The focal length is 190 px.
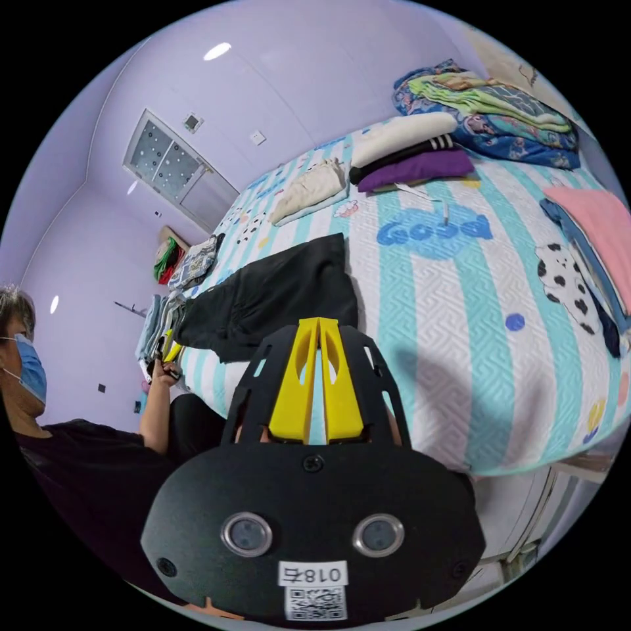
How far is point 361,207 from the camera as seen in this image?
1.414ft

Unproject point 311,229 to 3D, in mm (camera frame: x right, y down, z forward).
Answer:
(-18, -273, 504)

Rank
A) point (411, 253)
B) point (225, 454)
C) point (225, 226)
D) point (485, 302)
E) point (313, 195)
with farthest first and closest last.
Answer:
point (225, 226), point (313, 195), point (411, 253), point (485, 302), point (225, 454)

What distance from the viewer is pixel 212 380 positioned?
447 mm

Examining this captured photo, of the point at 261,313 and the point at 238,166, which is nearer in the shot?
the point at 261,313

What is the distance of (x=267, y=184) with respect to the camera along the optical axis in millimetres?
1071

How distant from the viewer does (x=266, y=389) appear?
0.242 feet

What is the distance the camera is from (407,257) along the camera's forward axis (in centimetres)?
30.4

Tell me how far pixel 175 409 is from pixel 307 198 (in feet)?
2.64

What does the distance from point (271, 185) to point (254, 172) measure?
1.672ft

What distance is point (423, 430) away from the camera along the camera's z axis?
188mm

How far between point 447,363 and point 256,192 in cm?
146.4

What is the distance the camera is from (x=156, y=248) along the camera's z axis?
6.461ft

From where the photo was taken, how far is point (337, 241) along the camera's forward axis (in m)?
0.38

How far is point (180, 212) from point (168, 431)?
240.1 cm

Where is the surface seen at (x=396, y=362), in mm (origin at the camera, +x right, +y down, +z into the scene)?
(109, 55, 243)

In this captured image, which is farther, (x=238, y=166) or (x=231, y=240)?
(x=238, y=166)

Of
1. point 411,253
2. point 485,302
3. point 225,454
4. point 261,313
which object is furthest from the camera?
point 261,313

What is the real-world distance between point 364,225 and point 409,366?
1.099 ft

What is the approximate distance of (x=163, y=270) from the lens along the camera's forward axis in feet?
6.10

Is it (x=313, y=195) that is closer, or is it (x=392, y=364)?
(x=392, y=364)

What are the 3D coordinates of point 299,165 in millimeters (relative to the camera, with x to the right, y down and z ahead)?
(-117, -990, 923)
